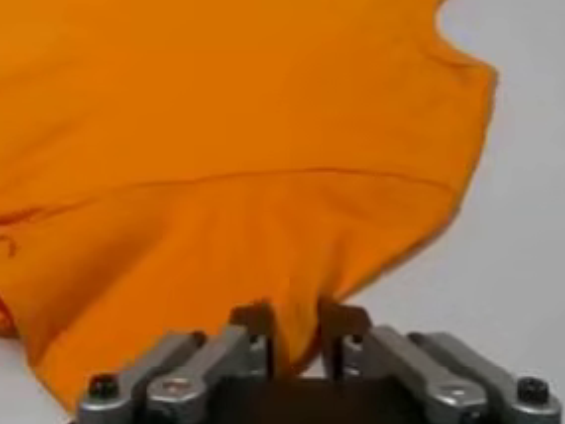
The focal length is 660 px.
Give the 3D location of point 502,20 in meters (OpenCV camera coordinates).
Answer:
(0.148, -0.129, 0.434)

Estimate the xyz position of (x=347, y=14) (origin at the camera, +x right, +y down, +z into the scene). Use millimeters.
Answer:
(44, -135, 438)

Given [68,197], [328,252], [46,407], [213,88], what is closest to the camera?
[46,407]

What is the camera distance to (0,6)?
0.47m

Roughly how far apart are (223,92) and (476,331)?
19.9cm

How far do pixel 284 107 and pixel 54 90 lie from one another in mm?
137

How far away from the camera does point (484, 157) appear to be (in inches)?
12.31

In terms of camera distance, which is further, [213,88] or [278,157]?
[213,88]

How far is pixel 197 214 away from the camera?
0.27m

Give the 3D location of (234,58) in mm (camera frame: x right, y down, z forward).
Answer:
(-29, -94, 395)

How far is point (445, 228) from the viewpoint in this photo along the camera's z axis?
274mm

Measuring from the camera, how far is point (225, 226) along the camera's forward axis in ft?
0.87

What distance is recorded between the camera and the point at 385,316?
23.8 centimetres

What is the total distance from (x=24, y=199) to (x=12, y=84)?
12.0 centimetres

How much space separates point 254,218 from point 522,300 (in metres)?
0.11

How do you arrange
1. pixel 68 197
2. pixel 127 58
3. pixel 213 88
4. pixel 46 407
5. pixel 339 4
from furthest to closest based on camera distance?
pixel 339 4
pixel 127 58
pixel 213 88
pixel 68 197
pixel 46 407

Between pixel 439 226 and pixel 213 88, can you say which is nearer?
pixel 439 226

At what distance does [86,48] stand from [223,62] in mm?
95

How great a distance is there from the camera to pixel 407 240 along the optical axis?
0.26 metres

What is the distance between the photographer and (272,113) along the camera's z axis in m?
0.34

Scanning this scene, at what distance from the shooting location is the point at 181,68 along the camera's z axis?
388 mm

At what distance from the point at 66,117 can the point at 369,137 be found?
0.16m

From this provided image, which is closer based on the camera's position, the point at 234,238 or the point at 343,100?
the point at 234,238
